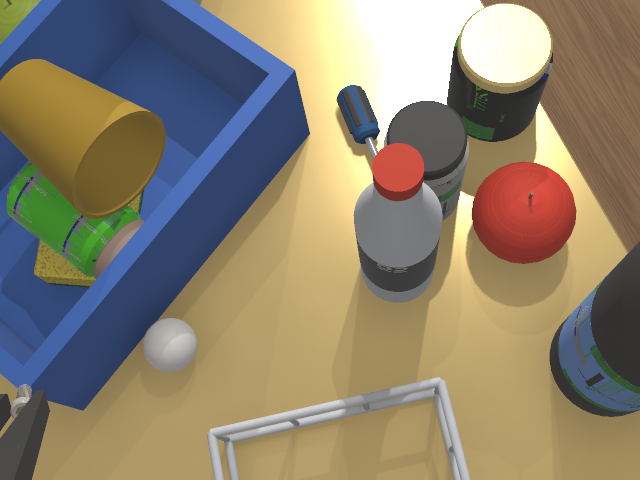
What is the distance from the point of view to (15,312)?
746mm

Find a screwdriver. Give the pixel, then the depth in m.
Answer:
(359, 116), 0.747 m

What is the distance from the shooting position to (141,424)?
2.342 feet

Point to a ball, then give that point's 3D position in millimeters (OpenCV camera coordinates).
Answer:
(170, 344), at (-116, 81, 687)

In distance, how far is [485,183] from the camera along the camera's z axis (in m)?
0.689

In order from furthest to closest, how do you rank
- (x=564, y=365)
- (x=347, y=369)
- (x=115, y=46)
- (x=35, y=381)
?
(x=115, y=46) > (x=347, y=369) > (x=564, y=365) > (x=35, y=381)

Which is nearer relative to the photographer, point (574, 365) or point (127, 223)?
point (574, 365)

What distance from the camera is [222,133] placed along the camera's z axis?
25.52 inches

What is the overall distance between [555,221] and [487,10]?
0.551ft

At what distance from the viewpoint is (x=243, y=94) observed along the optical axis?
0.755m

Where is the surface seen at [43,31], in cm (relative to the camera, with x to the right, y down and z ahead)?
(-21.7, -16.4, 69.6)

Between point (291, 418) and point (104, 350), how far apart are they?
158mm

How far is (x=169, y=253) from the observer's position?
2.200 feet

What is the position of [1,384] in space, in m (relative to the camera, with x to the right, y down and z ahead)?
(-0.263, 0.119, 0.733)

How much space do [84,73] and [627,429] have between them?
0.538 m

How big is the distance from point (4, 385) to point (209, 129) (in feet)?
0.904

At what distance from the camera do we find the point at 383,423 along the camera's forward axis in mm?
698

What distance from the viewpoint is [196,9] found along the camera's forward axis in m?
0.679

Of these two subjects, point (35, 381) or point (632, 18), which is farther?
point (632, 18)
